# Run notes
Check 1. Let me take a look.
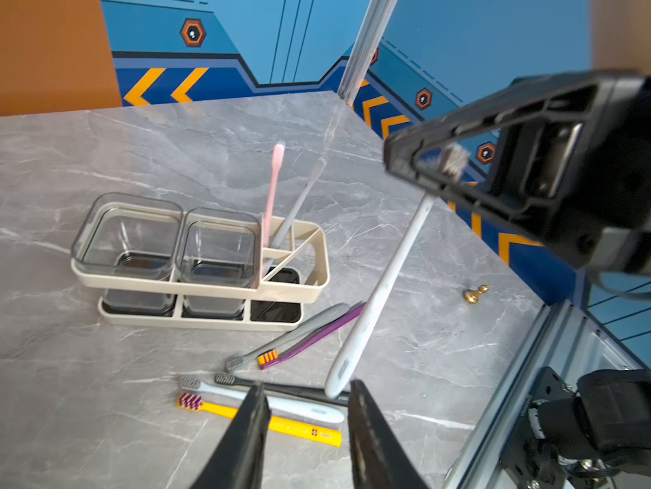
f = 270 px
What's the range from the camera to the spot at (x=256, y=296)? 267 millimeters
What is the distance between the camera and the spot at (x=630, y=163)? 109 millimeters
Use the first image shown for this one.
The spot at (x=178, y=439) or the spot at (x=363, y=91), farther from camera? the spot at (x=363, y=91)
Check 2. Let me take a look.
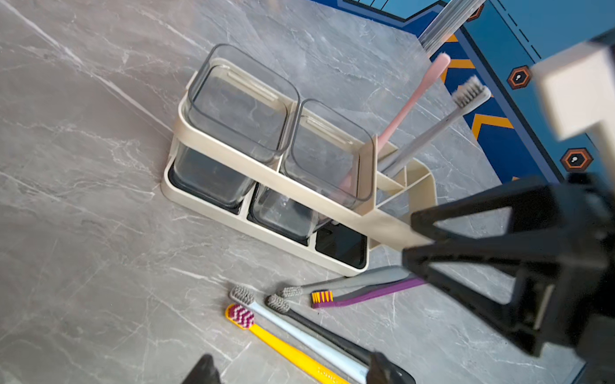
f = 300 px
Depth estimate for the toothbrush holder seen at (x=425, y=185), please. 284 millimeters
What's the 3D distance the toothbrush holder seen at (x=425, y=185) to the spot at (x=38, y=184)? 325 millimeters
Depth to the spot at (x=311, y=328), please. 279 millimeters
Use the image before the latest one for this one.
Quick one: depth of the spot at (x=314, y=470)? 287 millimeters
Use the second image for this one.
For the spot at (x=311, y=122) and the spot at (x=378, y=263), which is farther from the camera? the spot at (x=378, y=263)
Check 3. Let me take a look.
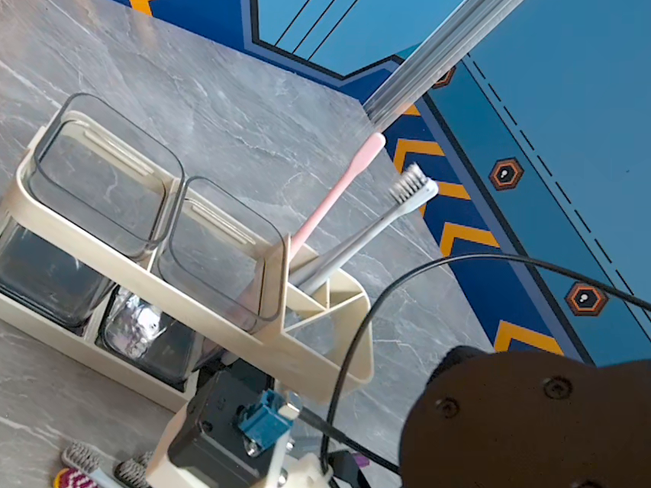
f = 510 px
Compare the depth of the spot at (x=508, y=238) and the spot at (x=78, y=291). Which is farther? the spot at (x=508, y=238)
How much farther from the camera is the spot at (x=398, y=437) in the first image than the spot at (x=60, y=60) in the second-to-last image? 64 millimeters
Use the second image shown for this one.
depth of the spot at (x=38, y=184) 220 millimeters
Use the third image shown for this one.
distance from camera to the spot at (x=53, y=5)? 474 millimeters
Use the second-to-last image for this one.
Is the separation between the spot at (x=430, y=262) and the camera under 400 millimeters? yes
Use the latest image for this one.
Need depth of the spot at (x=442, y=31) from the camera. 900 millimeters
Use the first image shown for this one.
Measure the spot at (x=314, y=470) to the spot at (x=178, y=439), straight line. 139 millimeters
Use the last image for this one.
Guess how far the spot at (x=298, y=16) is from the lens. 739 millimeters
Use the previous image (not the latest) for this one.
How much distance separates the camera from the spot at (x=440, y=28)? 781 millimeters
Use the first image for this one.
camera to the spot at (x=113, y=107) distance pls 473 millimeters
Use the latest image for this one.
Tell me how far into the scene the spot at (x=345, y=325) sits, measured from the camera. 344 millimeters
